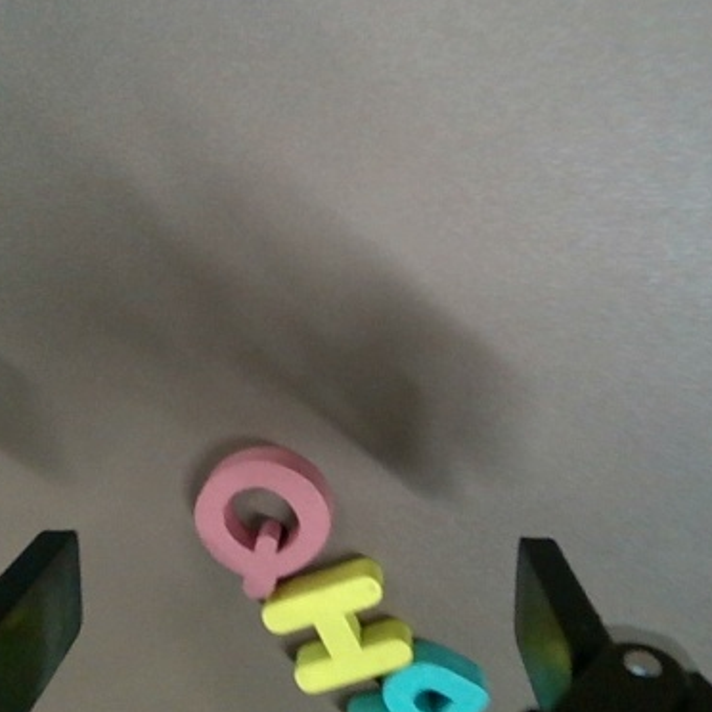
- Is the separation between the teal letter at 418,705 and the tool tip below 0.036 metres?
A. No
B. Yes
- A
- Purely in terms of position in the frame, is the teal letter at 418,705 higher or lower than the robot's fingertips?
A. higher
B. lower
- B
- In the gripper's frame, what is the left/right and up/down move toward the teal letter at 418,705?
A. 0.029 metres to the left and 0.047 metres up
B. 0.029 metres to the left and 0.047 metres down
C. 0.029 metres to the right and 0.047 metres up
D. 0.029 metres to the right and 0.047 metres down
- D
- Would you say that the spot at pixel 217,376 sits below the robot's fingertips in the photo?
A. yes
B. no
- B
